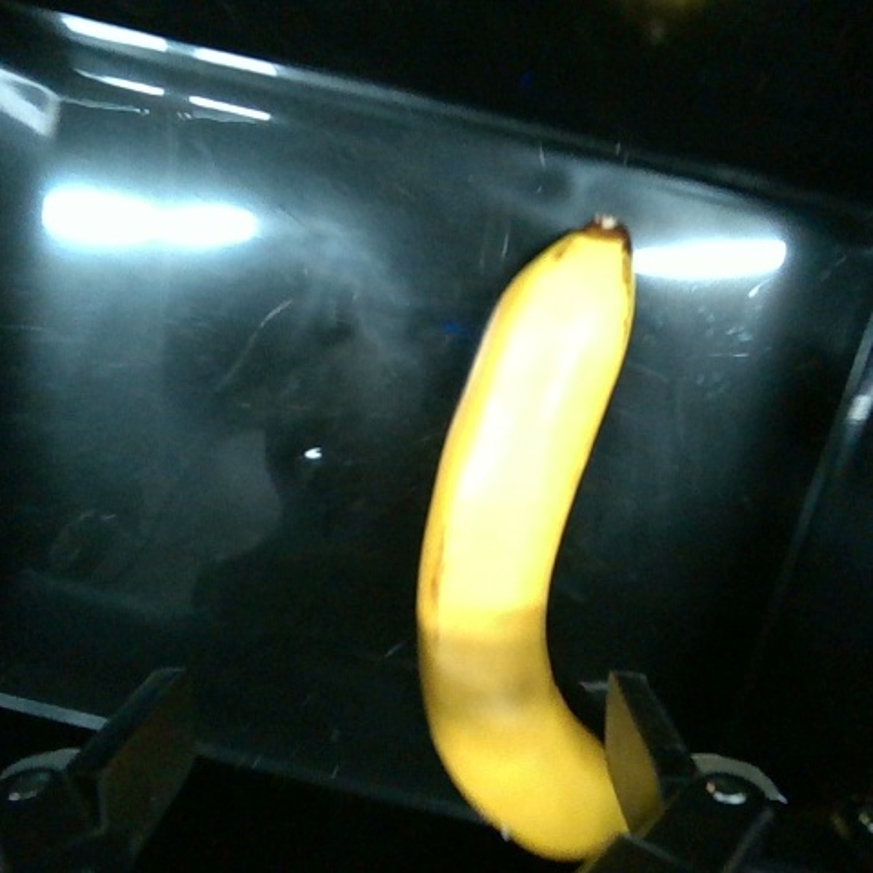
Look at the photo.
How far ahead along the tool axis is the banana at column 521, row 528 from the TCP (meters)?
0.018 meters
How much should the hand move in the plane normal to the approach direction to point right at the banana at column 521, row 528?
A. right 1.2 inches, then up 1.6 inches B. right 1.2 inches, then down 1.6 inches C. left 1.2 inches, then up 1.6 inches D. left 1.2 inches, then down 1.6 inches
A.
